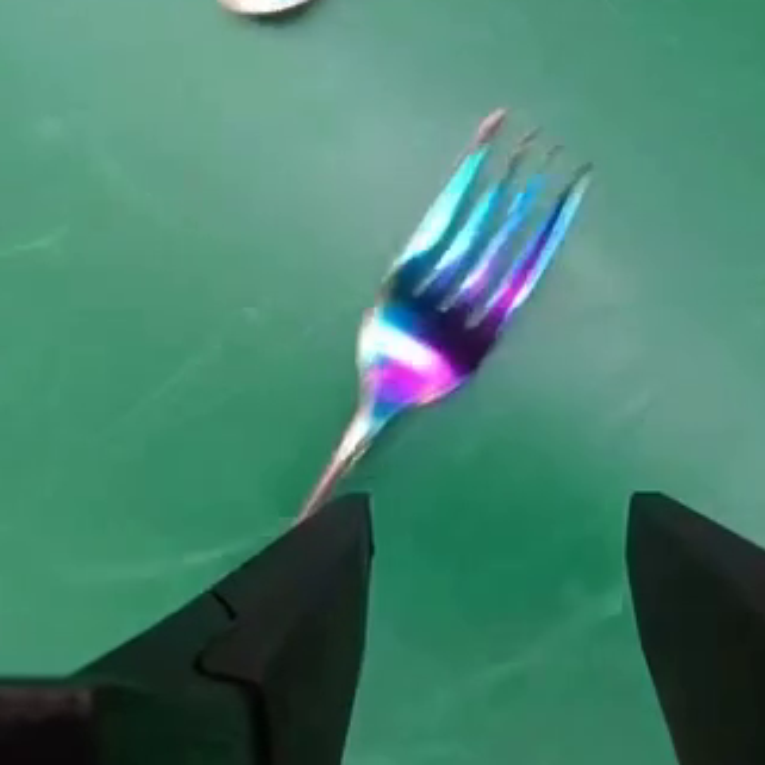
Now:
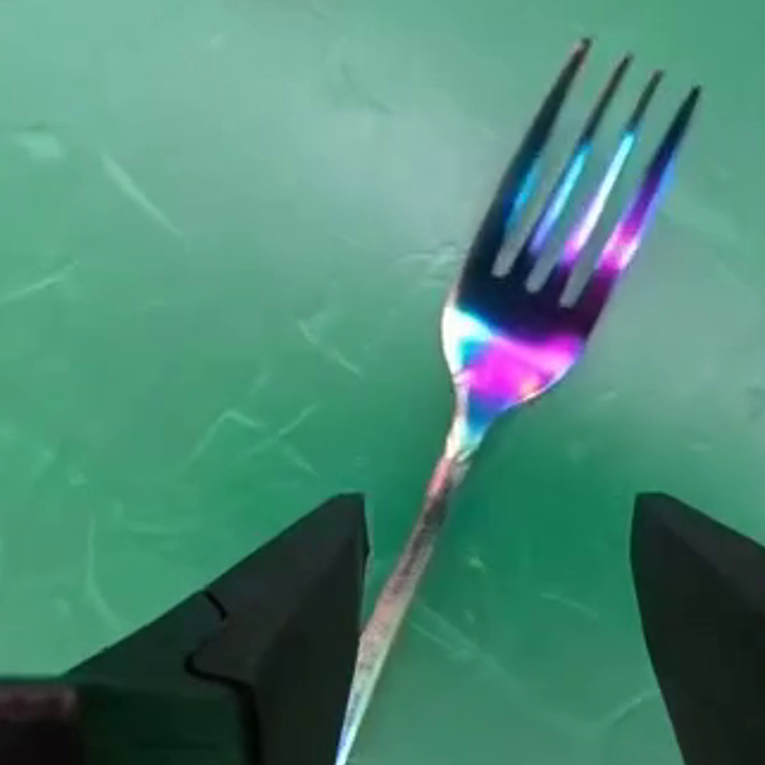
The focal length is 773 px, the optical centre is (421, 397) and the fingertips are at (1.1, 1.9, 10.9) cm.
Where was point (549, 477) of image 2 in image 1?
[439, 473]
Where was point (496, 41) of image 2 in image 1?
[433, 103]
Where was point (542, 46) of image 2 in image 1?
[469, 111]
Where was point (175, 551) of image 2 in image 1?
[101, 499]
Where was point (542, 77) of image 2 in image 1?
[466, 137]
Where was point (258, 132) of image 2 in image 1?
[233, 149]
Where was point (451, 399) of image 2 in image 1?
[357, 394]
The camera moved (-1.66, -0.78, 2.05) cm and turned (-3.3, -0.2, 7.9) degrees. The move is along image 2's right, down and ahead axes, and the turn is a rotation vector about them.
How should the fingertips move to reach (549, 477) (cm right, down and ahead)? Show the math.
In image 1: (439, 473)
Lens distortion: small
Without the rotation = (439, 473) rotated by (3.3, 0.2, -7.9) degrees = (449, 425)
Shift in x = 449 - 549 = -100 px
Pixels from centre = 449 - 421 = 28 px
Depth = (focal length × move right - pixels from centre × move ahead) / shift = (773 × (-1.66) - 28 × 2.05) / (-100) = (-1283.18 - 57.4) / (-100) = -1340.58 / (-100) = 13.4 cm
Right of the camera = (x - centre x) × depth / focal length = (549 - 421) × 13.4 / 773 = 2.2 cm
Down from the camera = (y - centre y) × depth / focal length = (477 - 397) × 13.4 / 773 = 1.4 cm
From the fingertips = (right, down, depth) - fingertips = (2.2, 1.4, 13.4) - (1.1, 1.9, 10.9) = (1.1, -0.5, 2.5) cm
If I closed now, would that point be between the fingertips? no
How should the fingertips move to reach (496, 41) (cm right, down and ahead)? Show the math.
In image 1: (433, 103)
Lens distortion: small
Without the rotation = (433, 103) rotated by (3.3, 0.2, -7.9) degrees = (391, 52)
Shift in x = 391 - 496 = -105 px
Pixels from centre = 391 - 421 = -30 px
Depth = (focal length × move right - pixels from centre × move ahead) / shift = (773 × (-1.66) - (-30) × 2.05) / (-105) = (-1283.18 - (-61.5)) / (-105) = -1221.68 / (-105) = 11.6 cm
Right of the camera = (x - centre x) × depth / focal length = (496 - 421) × 11.6 / 773 = 1.1 cm
Down from the camera = (y - centre y) × depth / focal length = (41 - 397) × 11.6 / 773 = -5.3 cm
From the fingertips = (right, down, depth) - fingertips = (1.1, -5.3, 11.6) - (1.1, 1.9, 10.9) = (0.0, -7.2, 0.7) cm
If I closed now, would that point be between the fingertips? no
